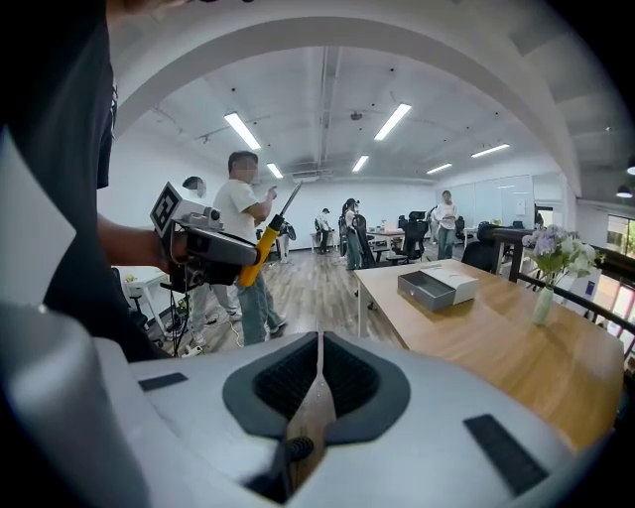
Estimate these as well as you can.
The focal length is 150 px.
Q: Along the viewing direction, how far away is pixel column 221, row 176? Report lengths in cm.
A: 344.4 centimetres.
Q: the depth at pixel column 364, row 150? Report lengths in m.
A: 3.925 metres.
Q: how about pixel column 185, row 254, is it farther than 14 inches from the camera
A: No.
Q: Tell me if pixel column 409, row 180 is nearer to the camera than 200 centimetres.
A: No.
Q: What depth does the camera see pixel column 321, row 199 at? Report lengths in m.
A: 5.222 metres.
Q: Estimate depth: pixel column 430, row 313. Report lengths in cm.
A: 43.0 centimetres.
